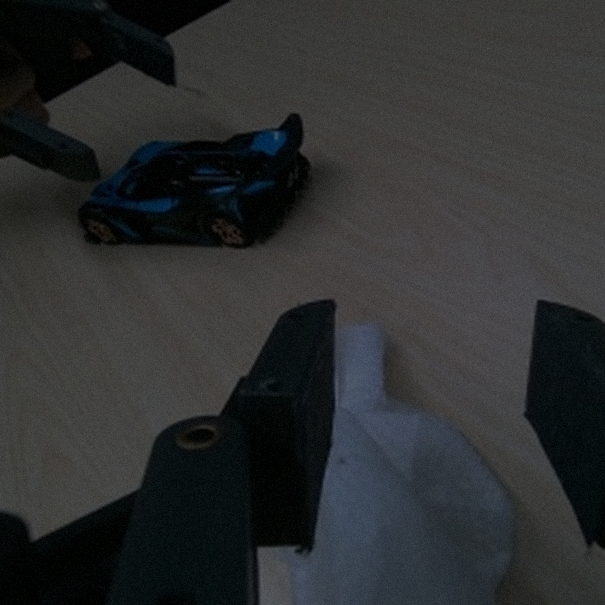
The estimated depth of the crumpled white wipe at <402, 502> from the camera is 14 cm.
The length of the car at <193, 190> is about 13 cm.
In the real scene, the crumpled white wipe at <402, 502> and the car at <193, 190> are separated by 20 cm, point to point.
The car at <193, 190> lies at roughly 27 cm from the camera.
